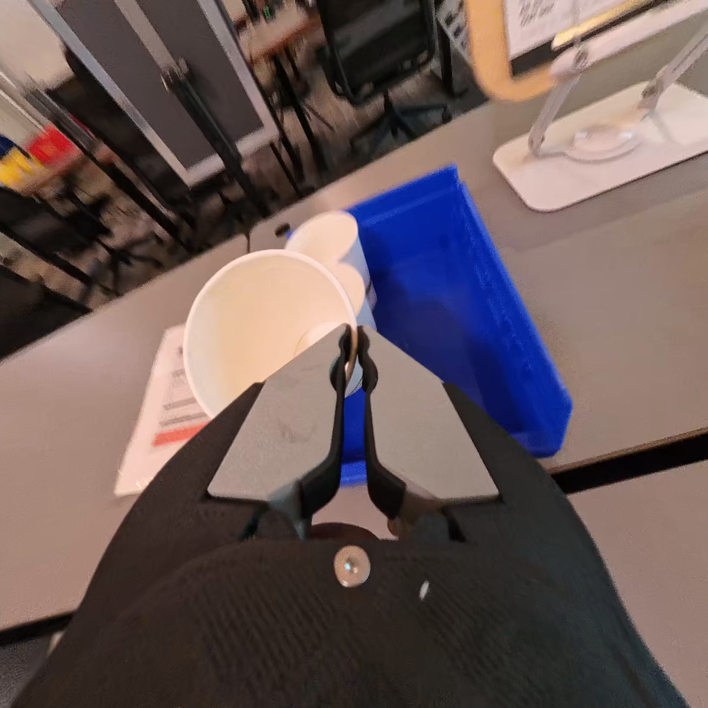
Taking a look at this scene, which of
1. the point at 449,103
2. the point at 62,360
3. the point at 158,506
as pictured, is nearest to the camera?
the point at 158,506

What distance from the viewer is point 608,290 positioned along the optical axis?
12.02 inches

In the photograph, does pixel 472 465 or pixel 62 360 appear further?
pixel 62 360

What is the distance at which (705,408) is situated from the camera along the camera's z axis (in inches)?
9.24

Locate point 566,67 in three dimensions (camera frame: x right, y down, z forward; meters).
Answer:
(0.182, -0.246, 0.260)

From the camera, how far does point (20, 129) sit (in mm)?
4570

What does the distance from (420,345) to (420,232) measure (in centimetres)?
14.9

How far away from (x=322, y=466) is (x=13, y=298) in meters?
1.948

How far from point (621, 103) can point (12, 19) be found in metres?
6.976

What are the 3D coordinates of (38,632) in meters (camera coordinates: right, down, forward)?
(-0.385, 0.338, 0.369)

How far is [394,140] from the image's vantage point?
79.48 inches

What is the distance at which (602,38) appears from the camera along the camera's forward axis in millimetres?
245

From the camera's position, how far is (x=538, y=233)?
367 mm

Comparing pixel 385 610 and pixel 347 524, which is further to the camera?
pixel 347 524

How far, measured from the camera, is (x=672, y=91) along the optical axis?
0.389 metres

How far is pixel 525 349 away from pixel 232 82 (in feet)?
2.264

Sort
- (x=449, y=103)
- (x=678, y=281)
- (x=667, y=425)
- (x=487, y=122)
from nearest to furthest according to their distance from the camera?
(x=667, y=425)
(x=678, y=281)
(x=487, y=122)
(x=449, y=103)

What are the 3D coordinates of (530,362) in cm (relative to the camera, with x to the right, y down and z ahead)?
(12.9, 0.6, 22.1)

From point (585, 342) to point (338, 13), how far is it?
6.030 ft

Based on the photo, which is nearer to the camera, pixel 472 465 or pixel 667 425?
pixel 472 465

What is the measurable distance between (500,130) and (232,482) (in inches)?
24.65

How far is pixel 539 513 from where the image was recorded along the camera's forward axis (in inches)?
2.40

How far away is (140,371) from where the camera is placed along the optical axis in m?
0.539
